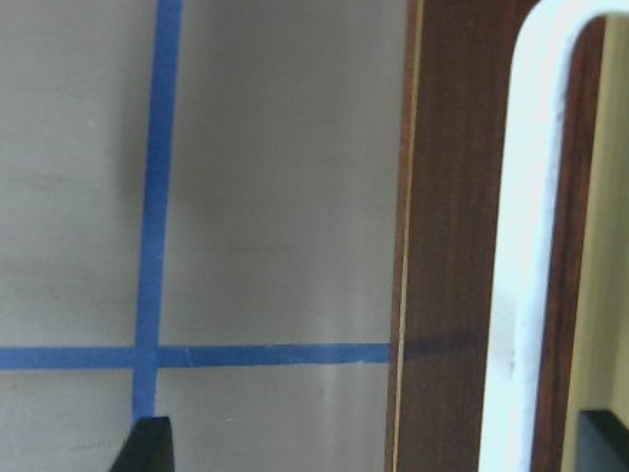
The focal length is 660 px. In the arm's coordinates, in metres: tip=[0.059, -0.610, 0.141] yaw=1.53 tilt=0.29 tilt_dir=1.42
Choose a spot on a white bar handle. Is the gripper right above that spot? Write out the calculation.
White bar handle: pixel (529, 272)
Where the gripper would land: (255, 274)
Offset right in the image ≈ 0.036 m
Offset up in the image ≈ 0.037 m
Image right, in the arm's axes = (cos(yaw), sin(yaw)) = (cos(1.53), sin(1.53)) = (0.041, 0.999)
Image up, in the arm's axes = (-sin(yaw), cos(yaw)) = (-0.999, 0.041)
Move = offset right × image right + offset up × image up = 0.036 × (0.041, 0.999) + 0.037 × (-0.999, 0.041) = (-0.035, 0.037) m
Goal = tip + move = (0.059, -0.610) + (-0.035, 0.037) = (0.024, -0.573) m
Distance to move = √((-0.035)² + 0.037²) = 0.051 m
Lined up (within 0.02 m)? 0.051 ≥ 0.02, so no
